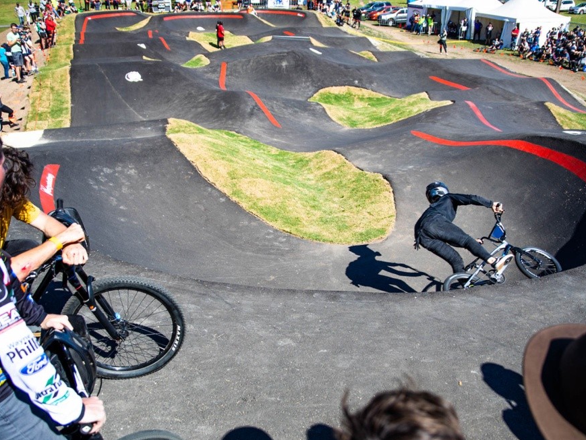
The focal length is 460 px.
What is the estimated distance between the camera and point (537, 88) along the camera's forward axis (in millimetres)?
24956

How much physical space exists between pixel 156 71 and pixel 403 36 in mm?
34042

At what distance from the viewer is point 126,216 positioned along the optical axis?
9.96 m

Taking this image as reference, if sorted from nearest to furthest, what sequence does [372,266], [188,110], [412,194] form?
[372,266] → [412,194] → [188,110]

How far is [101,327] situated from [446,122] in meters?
15.5

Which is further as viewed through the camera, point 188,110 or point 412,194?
point 188,110

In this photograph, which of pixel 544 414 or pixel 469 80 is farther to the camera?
pixel 469 80

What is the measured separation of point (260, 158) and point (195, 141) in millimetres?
2523

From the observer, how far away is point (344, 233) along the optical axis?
37.3ft

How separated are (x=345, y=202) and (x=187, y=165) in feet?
14.5

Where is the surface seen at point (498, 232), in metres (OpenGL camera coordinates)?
(3.37, -0.20, -7.50)

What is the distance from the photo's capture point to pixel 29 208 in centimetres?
399

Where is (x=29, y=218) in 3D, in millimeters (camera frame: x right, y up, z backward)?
(-2269, 9, -4029)

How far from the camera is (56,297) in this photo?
5356 millimetres

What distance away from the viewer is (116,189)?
10.6 m

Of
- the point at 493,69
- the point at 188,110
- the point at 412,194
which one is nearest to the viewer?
the point at 412,194

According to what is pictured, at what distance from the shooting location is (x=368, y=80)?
26153 mm

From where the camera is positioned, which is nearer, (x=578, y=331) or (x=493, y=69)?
(x=578, y=331)

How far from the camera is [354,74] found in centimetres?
2622

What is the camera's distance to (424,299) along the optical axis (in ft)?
19.1

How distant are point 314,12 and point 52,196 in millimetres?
43536

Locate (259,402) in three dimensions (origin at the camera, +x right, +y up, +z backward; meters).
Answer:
(-0.30, -1.64, -4.16)

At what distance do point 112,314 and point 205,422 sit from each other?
4.32 ft
